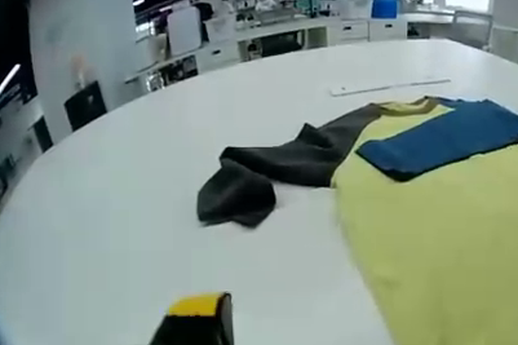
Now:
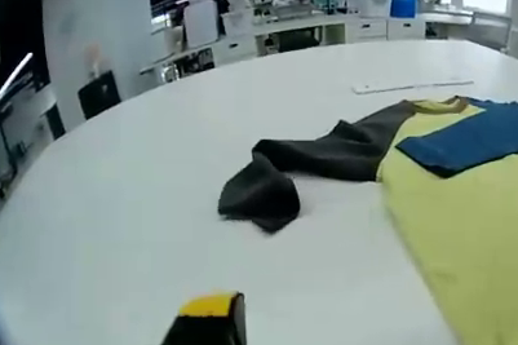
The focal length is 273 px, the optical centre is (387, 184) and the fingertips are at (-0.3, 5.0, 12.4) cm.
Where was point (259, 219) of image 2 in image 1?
[241, 216]
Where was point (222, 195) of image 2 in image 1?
[199, 202]
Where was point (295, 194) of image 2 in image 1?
[272, 194]
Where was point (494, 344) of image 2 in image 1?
out of view
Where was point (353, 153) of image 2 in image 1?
[314, 158]
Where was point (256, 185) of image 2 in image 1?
[229, 189]
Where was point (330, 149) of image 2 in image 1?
[292, 155]
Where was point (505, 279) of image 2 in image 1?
[465, 283]
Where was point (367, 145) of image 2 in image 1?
[328, 150]
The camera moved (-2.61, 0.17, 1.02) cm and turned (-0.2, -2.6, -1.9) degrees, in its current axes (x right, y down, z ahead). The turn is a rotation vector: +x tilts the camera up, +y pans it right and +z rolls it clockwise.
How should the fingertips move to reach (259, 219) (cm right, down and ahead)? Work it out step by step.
Same point in image 1: (241, 216)
Lens distortion: too large to triangulate
Estimated depth ≈ 25.9 cm
Right of the camera ≈ -13.3 cm
Down from the camera ≈ 3.6 cm
Offset = (right, down, depth) - fingertips = (-13.3, 3.6, 25.9) - (-0.3, 5.0, 12.4) = (-13.0, -1.4, 13.5) cm
Between the fingers? no
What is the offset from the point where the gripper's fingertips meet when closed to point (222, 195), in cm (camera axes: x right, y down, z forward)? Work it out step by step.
Same point in image 1: (199, 202)
Lens distortion: too large to triangulate
Estimated depth ≈ 26.8 cm
Right of the camera ≈ -18.6 cm
Down from the camera ≈ 1.3 cm
Offset = (right, down, depth) - fingertips = (-18.6, 1.3, 26.8) - (-0.3, 5.0, 12.4) = (-18.3, -3.7, 14.4) cm
Between the fingers? no
